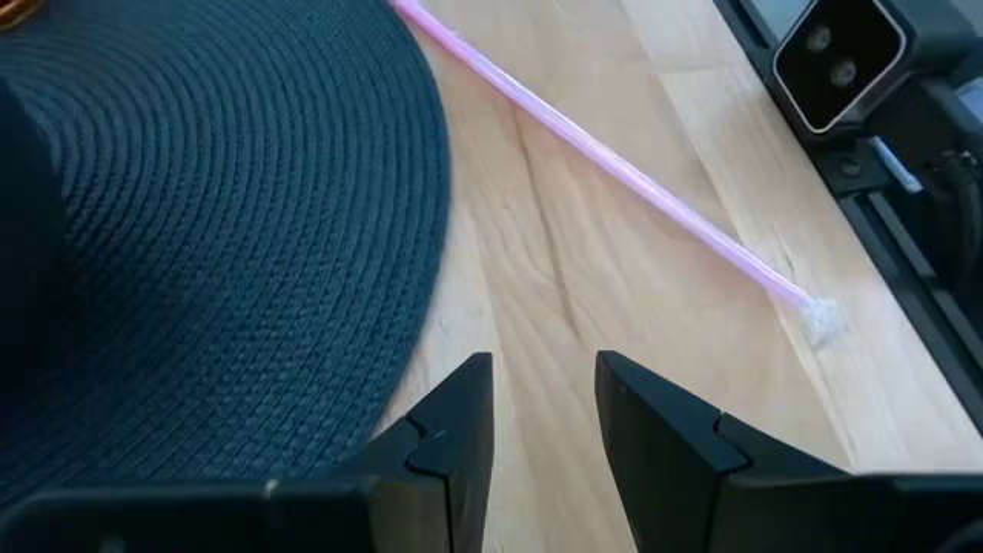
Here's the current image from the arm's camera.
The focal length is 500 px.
fingertip approach offset of the pink handle (cm): 13
in-hand camera vertical offset from the tool axis to the pink handle (cm; count down as positive): -6
